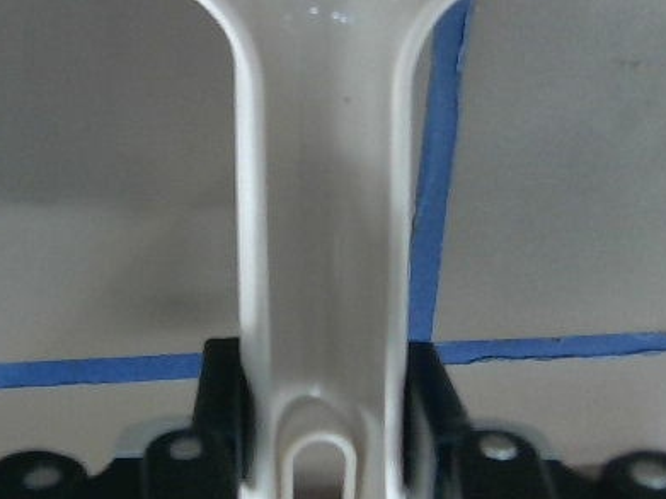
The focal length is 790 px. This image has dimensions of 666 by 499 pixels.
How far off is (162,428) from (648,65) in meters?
0.18

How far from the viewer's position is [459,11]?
0.21 metres

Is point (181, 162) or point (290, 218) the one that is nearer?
point (290, 218)

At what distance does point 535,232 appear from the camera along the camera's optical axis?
24.2cm

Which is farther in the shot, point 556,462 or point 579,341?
point 579,341

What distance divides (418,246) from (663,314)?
8.7cm

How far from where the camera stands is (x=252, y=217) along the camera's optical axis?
14.0 cm

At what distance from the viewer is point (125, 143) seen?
0.21m

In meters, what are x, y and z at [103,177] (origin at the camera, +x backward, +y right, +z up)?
(-0.209, -0.062, 0.019)

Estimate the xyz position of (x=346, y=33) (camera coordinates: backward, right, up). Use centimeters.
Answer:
(-13.9, 0.2, 3.8)

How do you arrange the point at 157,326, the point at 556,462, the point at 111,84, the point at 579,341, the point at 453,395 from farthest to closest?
the point at 579,341, the point at 157,326, the point at 111,84, the point at 453,395, the point at 556,462

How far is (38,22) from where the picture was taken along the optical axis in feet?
0.62

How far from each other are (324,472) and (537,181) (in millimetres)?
121

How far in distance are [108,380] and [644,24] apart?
0.603 ft

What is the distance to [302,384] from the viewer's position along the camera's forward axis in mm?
147

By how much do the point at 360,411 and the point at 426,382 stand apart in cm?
1.6

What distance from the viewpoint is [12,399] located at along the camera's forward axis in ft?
0.77

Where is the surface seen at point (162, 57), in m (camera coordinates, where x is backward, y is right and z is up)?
(-0.197, -0.044, 0.049)

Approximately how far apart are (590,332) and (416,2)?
0.16m

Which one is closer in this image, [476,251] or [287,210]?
[287,210]

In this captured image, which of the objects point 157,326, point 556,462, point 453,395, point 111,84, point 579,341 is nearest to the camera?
point 556,462

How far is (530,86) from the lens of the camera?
0.726 ft

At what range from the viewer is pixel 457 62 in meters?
0.21
